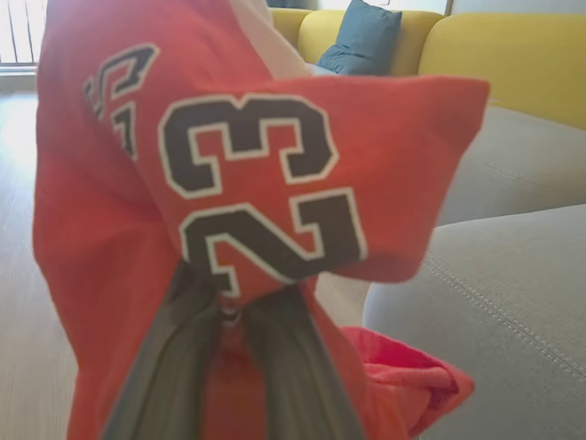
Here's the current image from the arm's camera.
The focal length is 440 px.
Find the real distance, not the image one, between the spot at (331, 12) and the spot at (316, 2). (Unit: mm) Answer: 693 mm.
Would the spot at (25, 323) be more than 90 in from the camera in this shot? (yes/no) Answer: No.
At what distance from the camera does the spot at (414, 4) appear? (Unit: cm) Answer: 213.6 cm.
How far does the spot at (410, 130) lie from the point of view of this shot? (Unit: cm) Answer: 8.4 cm.
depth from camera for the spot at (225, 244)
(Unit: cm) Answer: 7.9 cm.
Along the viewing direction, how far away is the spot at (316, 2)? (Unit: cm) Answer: 290.3 cm.
